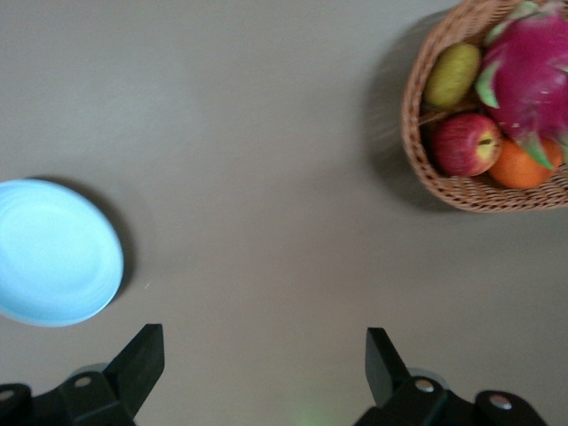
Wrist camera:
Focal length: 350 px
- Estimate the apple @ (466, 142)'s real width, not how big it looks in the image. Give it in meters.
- about 0.074m
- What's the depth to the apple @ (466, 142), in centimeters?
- about 36.0cm
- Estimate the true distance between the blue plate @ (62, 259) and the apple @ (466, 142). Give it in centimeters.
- about 51.1cm
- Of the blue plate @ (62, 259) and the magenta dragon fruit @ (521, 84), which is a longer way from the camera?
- the blue plate
